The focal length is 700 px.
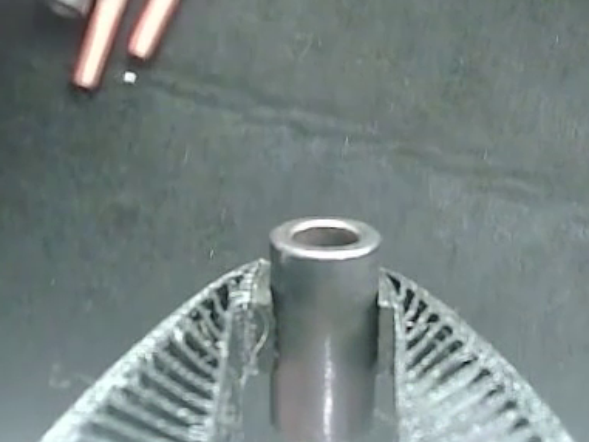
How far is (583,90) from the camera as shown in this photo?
0.887 feet

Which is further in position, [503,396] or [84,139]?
[84,139]

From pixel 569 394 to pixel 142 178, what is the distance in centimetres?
17.1

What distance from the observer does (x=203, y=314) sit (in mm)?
117

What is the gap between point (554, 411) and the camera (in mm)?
250

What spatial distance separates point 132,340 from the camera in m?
0.246

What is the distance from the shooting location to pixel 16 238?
249 millimetres

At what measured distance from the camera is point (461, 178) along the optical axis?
0.859 ft

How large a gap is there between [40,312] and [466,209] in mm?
154

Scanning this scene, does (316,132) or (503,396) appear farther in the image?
(316,132)

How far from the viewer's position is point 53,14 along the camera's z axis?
26.4 cm

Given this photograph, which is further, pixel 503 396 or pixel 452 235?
pixel 452 235

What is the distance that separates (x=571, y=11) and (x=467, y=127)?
6.8 centimetres

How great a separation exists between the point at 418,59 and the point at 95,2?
12.3cm

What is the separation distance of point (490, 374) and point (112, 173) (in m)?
0.184

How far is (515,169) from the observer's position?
0.264 m

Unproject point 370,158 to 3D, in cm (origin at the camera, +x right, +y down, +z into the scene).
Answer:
(2.8, -2.3, 26.1)

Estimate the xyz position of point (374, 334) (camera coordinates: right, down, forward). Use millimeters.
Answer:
(15, 21, 128)

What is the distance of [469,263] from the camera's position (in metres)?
0.257

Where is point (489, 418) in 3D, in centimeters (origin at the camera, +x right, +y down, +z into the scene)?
(2.6, 2.6, 9.4)

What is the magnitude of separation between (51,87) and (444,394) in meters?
0.206
